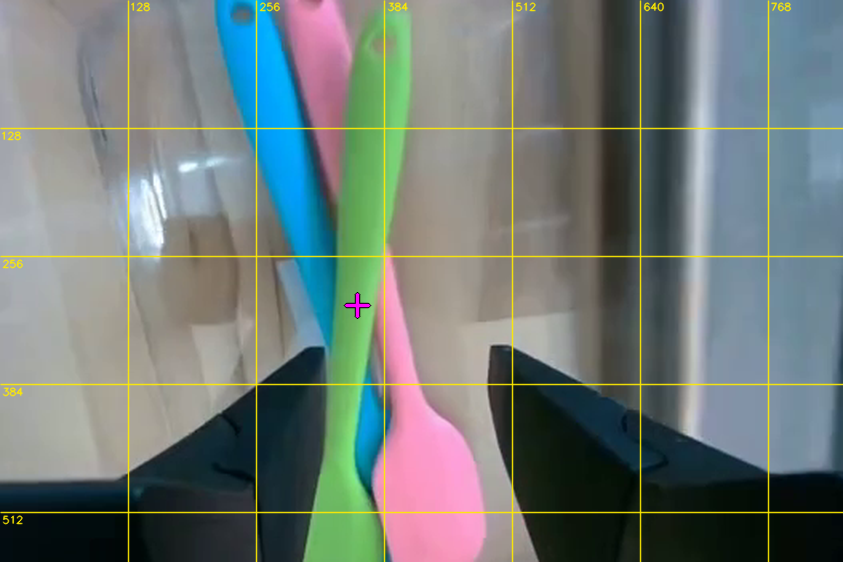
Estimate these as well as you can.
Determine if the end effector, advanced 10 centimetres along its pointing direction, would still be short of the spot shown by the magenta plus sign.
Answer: No
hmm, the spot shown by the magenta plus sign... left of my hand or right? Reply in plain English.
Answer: With respect to the fingers, the spot shown by the magenta plus sign is located on the left.
